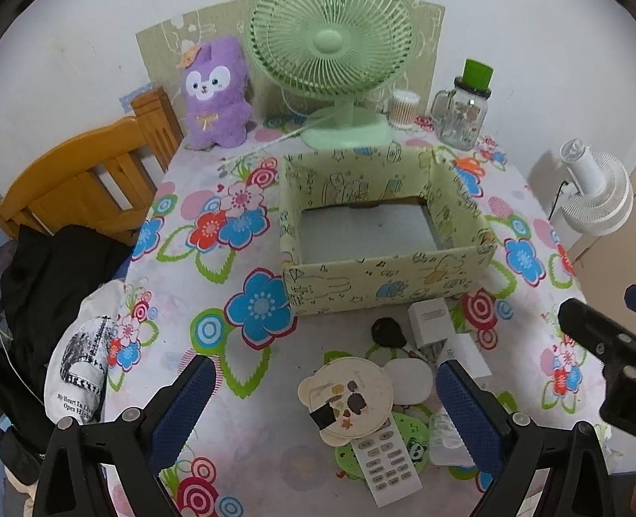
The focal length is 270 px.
What's the depth of the black key fob near [387, 330] in this frame?
27 centimetres

the depth at the round cream compact near [350, 396]?
21 centimetres

Please tell me the depth of the white oval case near [407, 381] as seen from the camera.
23 centimetres

What's the camera's distance to the purple plush near [215, 97]?
40 centimetres

Of the pale yellow patterned box near [382, 281] and the spot at pixel [124, 109], is the latter farther from the camera?
yes

What's the difference between how far the spot at pixel [316, 103] is and how far the white remote near [387, 462] is from the camera?
34 centimetres

